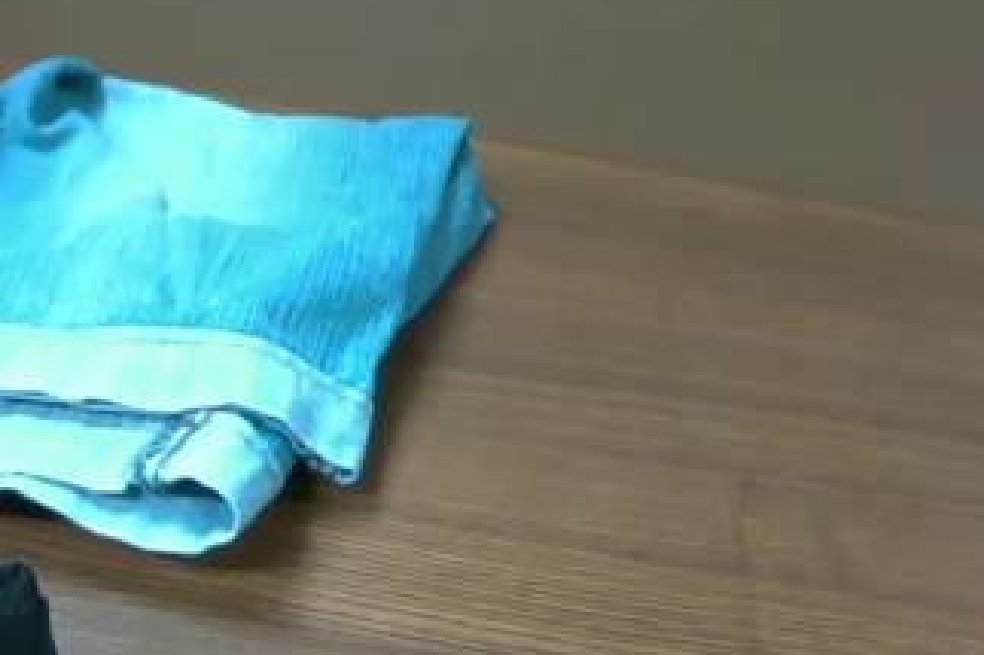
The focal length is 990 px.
Projected onto the approach axis, the distance from the fingertips to the pale blue garment at (111, 293) comes to 0.246 metres.
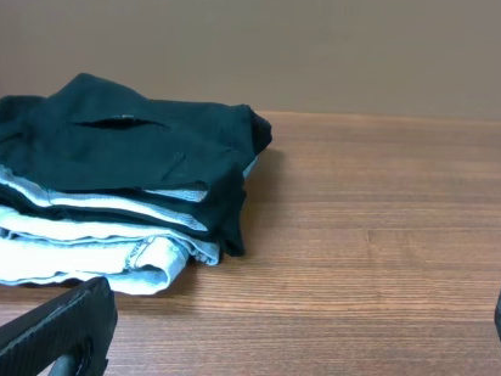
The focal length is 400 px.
Projected onto the approach axis, the distance from the fingertips to the pale blue garment at (54, 248) comes to 0.168 metres.
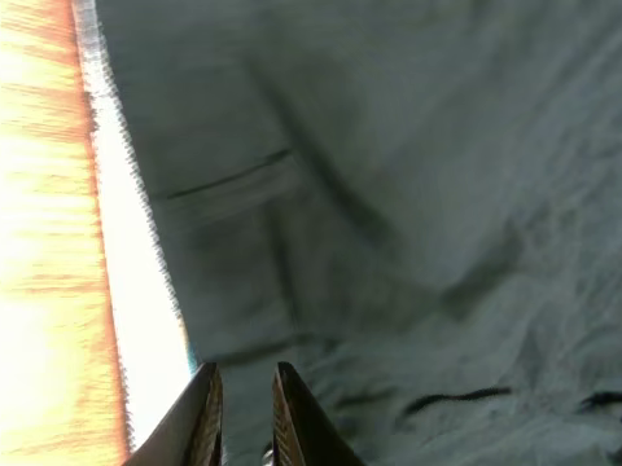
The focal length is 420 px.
Projected onto the approach axis, the distance from the fingertips to the dark cloth at (420, 194) comes to 0.090 metres.
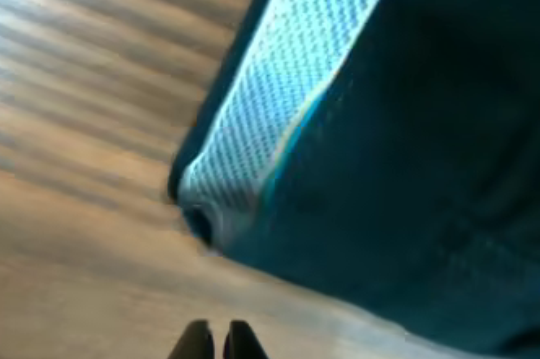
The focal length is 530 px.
Projected onto the approach axis, the distance from the fingertips to the whitish waistband at (304, 47) comes to 0.031 metres.
